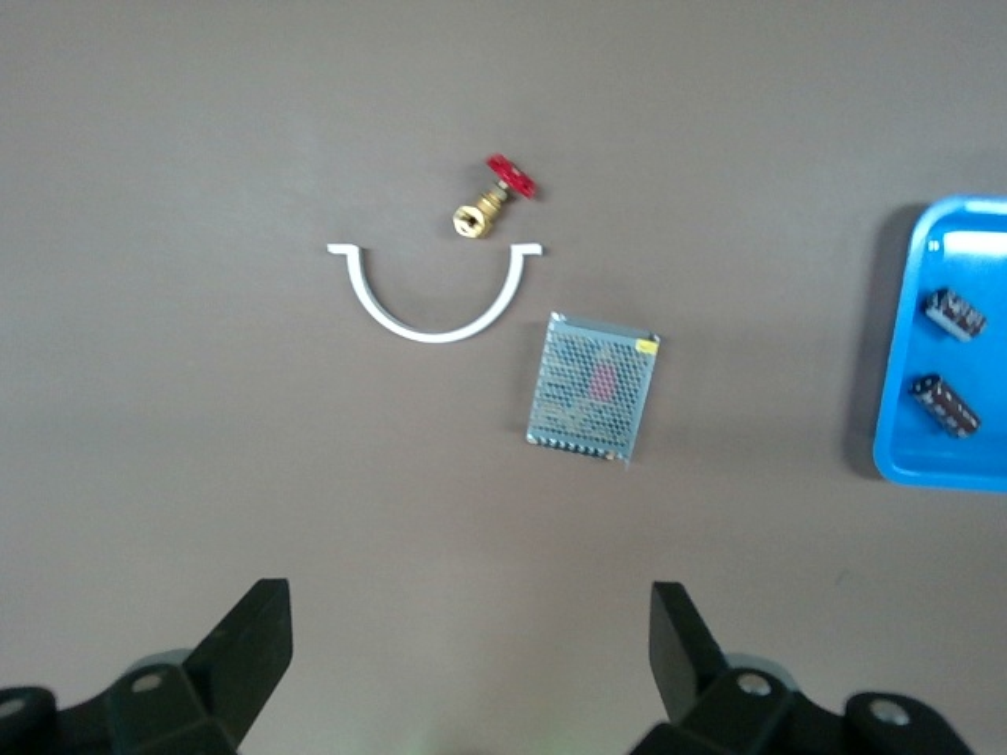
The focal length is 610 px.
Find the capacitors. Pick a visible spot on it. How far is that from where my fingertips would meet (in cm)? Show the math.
Where the fingertips would meet: at (470, 614), depth ≈ 16.4 cm
Capacitors: at (955, 312), depth ≈ 54.1 cm
Ahead = object depth - fingertip depth = 54.1 - 16.4 = 37.7 cm
Right of the fingertips ≈ 41.1 cm
Down from the fingertips ≈ -12.7 cm
Total distance = √(ahead² + right² + down²) = √(37.7² + 41.1² + (-12.7)²) = 57.2 cm
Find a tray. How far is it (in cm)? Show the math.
Location: (905, 456)
Opposite edges: (940, 200), (940, 486)
Apparent span = 486 - 200 = 286 px
Physical span ≈ 26.4 cm
Depth = focal length × physical span / apparent span = 610 × 26.4 / 286 = 56.3 cm
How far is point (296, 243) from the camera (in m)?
0.59
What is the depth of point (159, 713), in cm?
9.6
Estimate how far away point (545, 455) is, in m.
0.62
